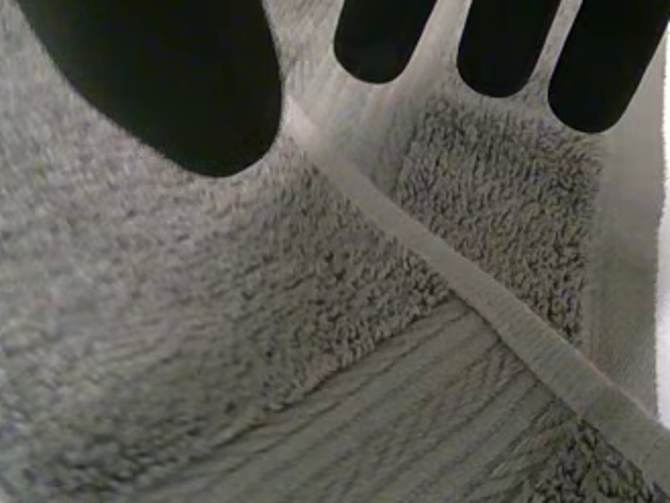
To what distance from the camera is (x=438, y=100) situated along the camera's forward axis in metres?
0.224

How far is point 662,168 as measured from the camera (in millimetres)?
224

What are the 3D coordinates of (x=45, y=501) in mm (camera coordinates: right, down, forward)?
(-51, 45, 157)

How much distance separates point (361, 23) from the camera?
0.456ft

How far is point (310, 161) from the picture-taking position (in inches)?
8.05

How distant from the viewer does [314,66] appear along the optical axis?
22.3 centimetres

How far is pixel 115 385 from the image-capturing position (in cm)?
16.5

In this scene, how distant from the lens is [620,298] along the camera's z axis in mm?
198

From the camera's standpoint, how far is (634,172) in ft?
0.726

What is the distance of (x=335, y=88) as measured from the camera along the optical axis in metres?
0.220
